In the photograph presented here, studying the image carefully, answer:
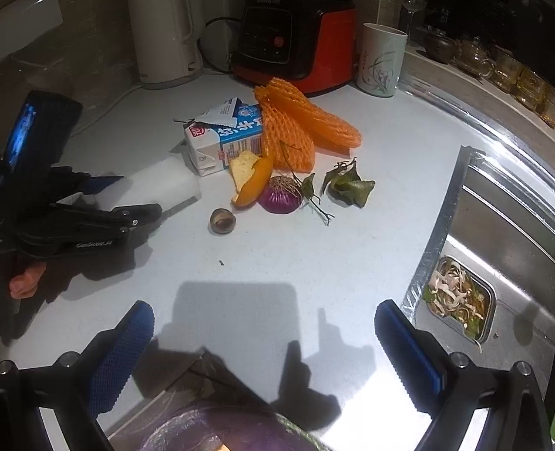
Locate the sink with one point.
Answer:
(526, 246)

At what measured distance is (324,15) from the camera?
12.86 inches

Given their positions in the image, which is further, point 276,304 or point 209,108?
point 209,108

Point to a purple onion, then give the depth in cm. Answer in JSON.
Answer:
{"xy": [280, 198], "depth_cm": 26.4}

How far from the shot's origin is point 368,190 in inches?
10.34

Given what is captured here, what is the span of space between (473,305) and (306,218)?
424 millimetres

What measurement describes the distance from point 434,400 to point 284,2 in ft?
1.588

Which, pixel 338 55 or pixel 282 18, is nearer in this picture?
pixel 282 18

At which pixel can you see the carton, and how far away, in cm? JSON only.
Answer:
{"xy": [221, 142], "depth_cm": 27.8}

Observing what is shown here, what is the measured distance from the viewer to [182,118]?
39.1 cm

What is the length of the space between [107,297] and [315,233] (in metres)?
0.207

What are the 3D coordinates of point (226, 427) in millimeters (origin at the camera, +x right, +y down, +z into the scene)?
(-35, 148, 153)

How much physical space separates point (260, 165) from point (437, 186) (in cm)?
23.4

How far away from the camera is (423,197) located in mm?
290

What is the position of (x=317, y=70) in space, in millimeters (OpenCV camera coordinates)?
(71, -260, 394)

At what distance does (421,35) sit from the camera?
18.99 inches

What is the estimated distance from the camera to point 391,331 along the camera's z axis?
95 mm

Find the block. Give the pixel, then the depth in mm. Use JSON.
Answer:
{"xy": [169, 181], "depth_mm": 246}

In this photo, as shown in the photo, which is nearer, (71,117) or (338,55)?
(71,117)

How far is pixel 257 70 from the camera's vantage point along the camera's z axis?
0.423 meters

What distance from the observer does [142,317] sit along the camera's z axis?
3.78 inches
